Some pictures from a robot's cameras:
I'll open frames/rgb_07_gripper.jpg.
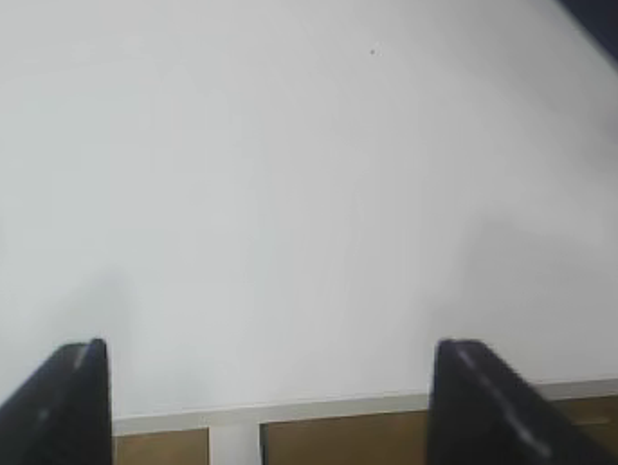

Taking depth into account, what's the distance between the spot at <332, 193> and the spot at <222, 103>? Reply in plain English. Straight line: 7.7 centimeters.
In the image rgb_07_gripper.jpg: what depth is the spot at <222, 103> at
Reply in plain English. The camera is 43.6 centimeters from the spot at <222, 103>.
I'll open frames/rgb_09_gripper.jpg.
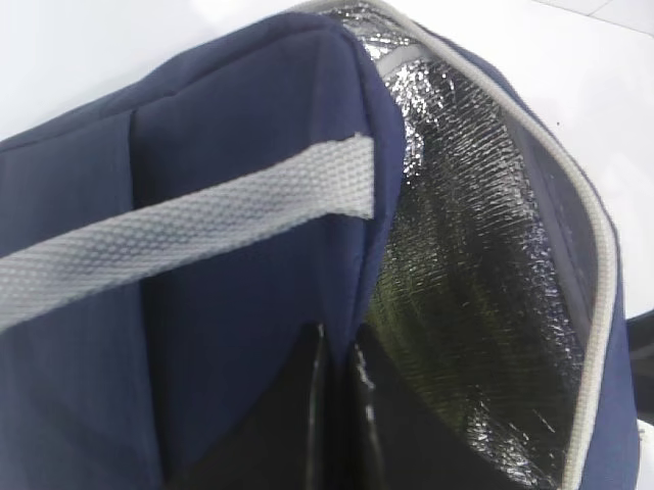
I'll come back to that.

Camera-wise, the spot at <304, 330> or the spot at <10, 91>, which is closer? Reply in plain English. It's the spot at <304, 330>.
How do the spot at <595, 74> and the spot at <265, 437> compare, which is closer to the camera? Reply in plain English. The spot at <265, 437> is nearer the lens.
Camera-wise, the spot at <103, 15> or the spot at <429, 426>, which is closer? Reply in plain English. The spot at <429, 426> is closer.
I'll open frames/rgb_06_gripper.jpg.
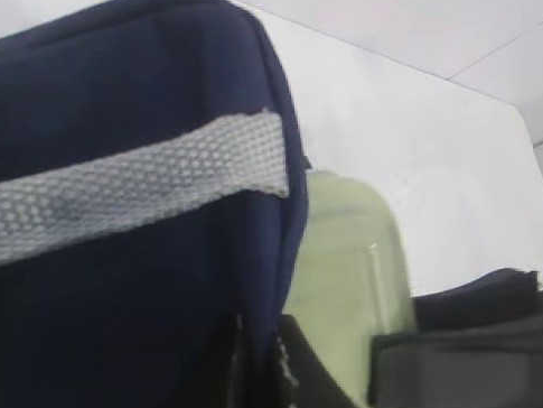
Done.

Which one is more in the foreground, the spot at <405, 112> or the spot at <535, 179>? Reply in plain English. The spot at <405, 112> sits closer.
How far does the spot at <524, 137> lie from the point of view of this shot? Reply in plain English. It's 88.5 centimeters away.
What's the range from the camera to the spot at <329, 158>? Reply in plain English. Approximately 56.6 centimeters.
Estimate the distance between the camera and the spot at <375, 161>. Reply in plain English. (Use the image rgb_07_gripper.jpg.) Depth: 41.6 centimeters.
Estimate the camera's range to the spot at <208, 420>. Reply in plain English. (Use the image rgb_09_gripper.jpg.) That's 13.4 centimeters.
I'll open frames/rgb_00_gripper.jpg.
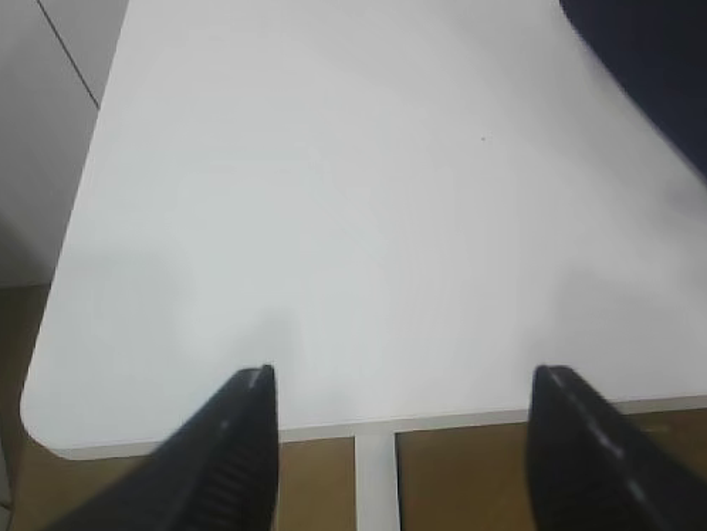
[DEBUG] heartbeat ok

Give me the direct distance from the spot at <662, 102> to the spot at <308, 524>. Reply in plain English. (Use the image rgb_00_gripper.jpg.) Roughly 74.3 centimeters in a straight line.
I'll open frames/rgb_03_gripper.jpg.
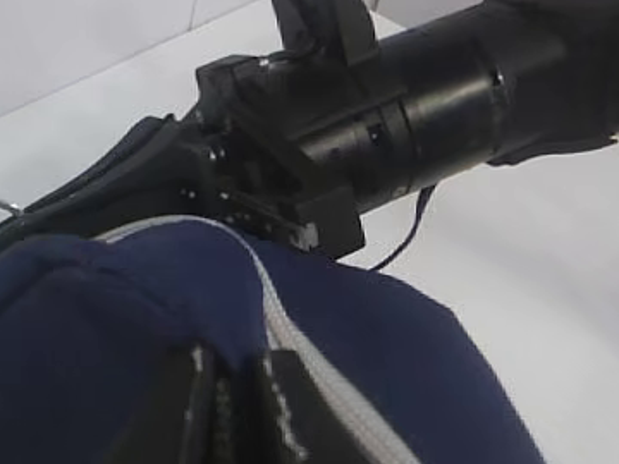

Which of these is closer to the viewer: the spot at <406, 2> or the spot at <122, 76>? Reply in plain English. The spot at <122, 76> is closest.
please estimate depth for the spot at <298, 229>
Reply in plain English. Depth: 26.3 centimeters.
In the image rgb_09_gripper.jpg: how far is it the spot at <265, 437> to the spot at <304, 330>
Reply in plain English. roughly 3.9 centimeters
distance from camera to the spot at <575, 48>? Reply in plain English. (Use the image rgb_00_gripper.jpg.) Close to 47.6 centimeters.
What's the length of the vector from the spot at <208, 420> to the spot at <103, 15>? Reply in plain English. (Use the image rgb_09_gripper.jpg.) They're about 30.6 centimeters apart.
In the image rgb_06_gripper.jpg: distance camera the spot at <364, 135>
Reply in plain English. 61.7 centimeters from the camera.
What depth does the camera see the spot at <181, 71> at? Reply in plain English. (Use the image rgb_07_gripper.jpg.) 44.8 centimeters from the camera.
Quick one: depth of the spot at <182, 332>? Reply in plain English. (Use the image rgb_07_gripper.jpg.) The depth is 37.4 centimeters.
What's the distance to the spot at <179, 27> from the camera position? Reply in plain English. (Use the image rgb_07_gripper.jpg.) 46.3 centimeters or so.
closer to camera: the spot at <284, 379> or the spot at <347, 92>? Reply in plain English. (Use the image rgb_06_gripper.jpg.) The spot at <284, 379> is in front.
